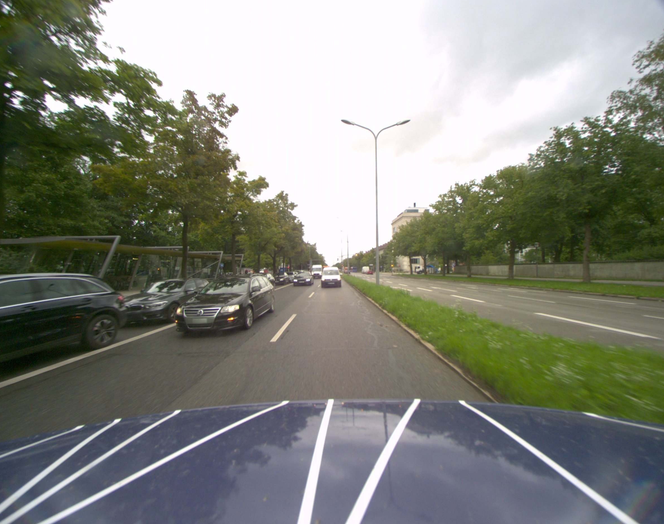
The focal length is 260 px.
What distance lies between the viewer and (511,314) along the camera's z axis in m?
8.94

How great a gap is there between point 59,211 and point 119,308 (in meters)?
22.9

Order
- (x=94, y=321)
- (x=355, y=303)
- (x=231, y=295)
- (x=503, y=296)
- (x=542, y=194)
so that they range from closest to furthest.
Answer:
(x=94, y=321) → (x=231, y=295) → (x=355, y=303) → (x=503, y=296) → (x=542, y=194)

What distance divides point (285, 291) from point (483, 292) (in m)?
14.5

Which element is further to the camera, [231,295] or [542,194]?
[542,194]

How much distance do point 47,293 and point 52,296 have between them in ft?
0.69

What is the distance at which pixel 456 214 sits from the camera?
37.2 metres

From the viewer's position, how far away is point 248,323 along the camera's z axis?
22.3ft

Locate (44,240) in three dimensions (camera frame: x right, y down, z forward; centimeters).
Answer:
(-1983, -149, 1768)

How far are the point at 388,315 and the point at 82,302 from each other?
7.67 metres

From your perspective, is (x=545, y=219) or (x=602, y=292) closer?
(x=602, y=292)

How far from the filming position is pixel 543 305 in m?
11.0

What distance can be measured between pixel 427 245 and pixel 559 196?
836 inches

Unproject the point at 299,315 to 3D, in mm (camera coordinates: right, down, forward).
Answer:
(-1182, 1996, 9396)

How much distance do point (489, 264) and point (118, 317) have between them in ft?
179

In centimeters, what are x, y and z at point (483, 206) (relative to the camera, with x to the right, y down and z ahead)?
(1575, -571, 2680)

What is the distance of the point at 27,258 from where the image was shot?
586 inches

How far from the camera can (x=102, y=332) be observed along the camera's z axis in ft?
18.0

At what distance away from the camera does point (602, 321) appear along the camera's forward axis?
25.2ft

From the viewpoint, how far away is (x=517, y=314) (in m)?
8.87

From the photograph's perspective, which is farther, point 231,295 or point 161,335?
point 231,295

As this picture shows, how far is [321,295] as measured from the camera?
15991 millimetres

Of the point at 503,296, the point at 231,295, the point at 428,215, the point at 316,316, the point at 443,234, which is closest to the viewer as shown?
the point at 231,295
